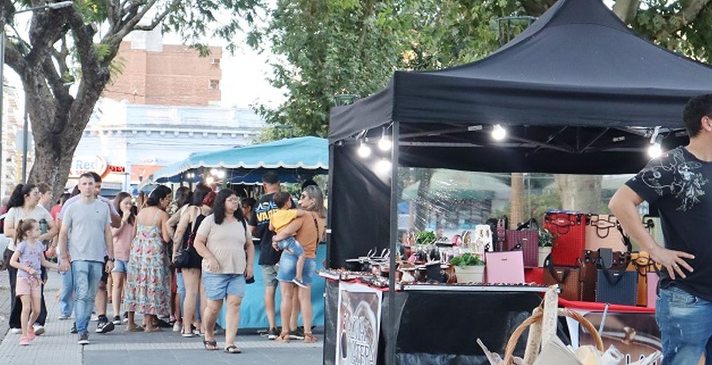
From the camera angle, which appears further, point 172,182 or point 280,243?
point 172,182

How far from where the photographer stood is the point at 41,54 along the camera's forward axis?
2673 centimetres

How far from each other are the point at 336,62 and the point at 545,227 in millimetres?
24873

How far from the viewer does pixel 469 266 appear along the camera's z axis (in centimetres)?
877

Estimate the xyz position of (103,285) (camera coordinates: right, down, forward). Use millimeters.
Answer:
(-3260, 1325, 16341)

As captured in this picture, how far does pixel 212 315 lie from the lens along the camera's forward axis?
520 inches

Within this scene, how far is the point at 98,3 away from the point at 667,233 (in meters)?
24.5

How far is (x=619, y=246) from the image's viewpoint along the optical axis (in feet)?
32.4

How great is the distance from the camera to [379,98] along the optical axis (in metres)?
8.33

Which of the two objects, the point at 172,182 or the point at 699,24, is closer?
the point at 699,24

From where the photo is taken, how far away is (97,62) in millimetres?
27721

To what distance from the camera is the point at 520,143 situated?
1122 centimetres

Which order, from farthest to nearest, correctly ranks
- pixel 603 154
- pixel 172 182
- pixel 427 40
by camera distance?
pixel 172 182
pixel 427 40
pixel 603 154

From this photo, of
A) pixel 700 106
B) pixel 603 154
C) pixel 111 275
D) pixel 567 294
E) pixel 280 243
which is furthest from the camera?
pixel 111 275

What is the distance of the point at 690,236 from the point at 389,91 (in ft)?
7.59

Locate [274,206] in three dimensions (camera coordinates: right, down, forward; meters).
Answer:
(-1.05, 0.31, 16.24)

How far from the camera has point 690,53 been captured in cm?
2097

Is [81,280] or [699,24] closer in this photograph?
[81,280]

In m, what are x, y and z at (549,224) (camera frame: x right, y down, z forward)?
(1.53, 0.33, 9.99)

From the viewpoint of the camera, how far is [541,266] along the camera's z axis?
31.7 feet

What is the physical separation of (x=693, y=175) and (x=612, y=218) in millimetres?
3625

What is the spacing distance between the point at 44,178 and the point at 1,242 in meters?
5.73

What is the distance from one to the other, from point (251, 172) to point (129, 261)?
6.49 m
